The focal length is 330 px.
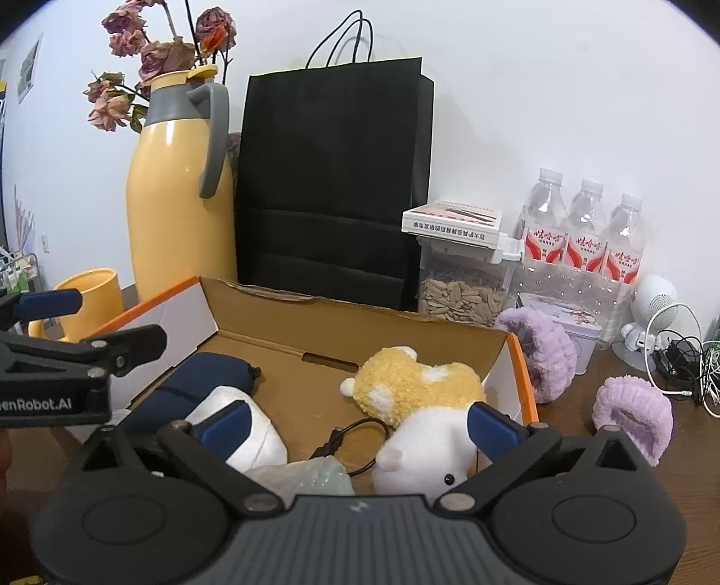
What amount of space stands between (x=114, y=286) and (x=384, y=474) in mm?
364

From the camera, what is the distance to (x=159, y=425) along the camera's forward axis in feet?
0.644

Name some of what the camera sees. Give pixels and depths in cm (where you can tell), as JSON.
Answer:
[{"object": "brown table", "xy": [686, 465]}, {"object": "black cable", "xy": [329, 445]}, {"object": "crinkly clear bag", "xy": [311, 479]}, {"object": "dark blue pouch", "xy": [203, 378], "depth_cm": 24.7}, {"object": "cardboard box", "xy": [360, 321], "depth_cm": 30.2}]

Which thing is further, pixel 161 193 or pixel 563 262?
pixel 563 262

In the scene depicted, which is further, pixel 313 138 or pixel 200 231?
pixel 313 138

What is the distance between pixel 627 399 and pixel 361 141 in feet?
1.247

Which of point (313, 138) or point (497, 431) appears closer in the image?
point (497, 431)

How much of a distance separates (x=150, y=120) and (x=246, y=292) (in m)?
0.242

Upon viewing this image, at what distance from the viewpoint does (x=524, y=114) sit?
1.142 ft

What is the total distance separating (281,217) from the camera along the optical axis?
16.58 inches

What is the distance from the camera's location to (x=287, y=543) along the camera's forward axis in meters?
0.044

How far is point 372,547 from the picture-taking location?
4.4 cm

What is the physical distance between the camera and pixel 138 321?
0.847 ft

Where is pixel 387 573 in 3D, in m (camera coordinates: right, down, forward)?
(0.004, 0.036, 0.039)

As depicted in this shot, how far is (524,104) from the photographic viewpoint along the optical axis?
0.342 meters

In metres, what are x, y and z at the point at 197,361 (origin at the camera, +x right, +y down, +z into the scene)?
(-0.145, 0.032, 0.271)

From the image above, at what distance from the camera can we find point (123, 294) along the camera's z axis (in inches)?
17.09

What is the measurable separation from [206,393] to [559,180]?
0.457m
